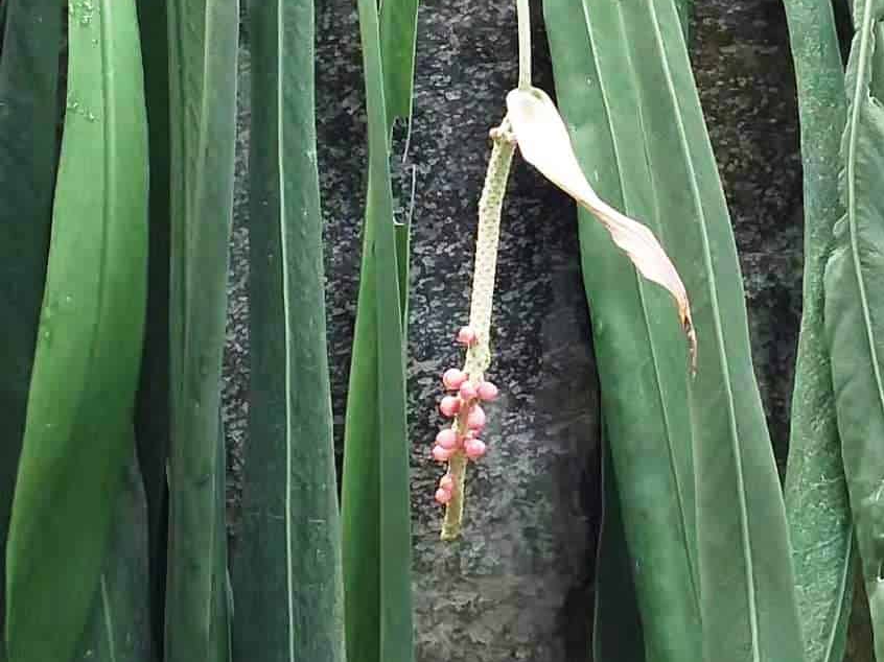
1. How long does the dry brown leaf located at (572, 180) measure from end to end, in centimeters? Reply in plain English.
Along its longest axis, the dry brown leaf located at (572, 180) measures 13.9 cm.
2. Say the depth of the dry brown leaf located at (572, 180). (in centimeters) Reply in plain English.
The estimated depth of the dry brown leaf located at (572, 180) from the camera is 85.4 cm.
